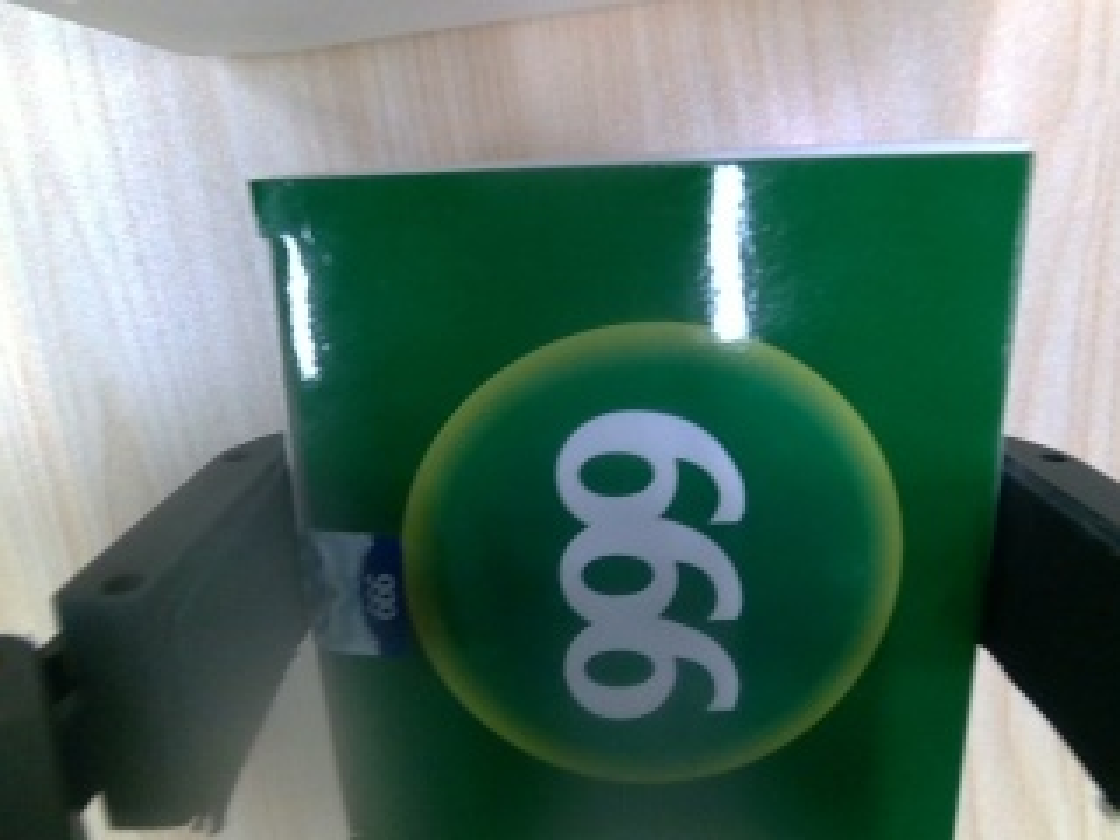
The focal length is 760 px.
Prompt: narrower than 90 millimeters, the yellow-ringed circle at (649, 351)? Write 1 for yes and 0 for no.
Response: 1

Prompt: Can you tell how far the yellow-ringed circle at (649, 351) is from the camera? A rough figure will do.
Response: 3 inches

